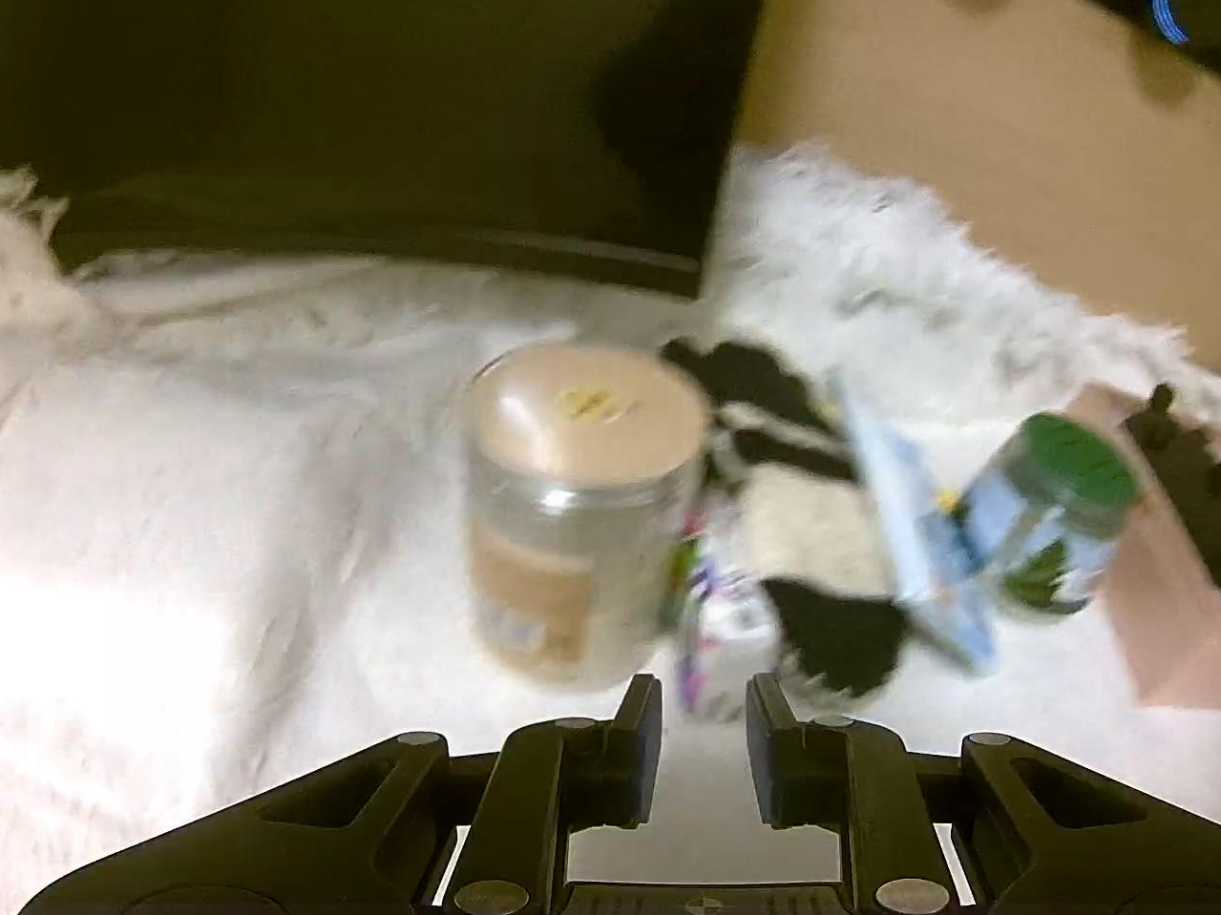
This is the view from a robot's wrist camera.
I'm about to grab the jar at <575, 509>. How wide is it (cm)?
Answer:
6.6
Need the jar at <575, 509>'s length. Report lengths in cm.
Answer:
11.9
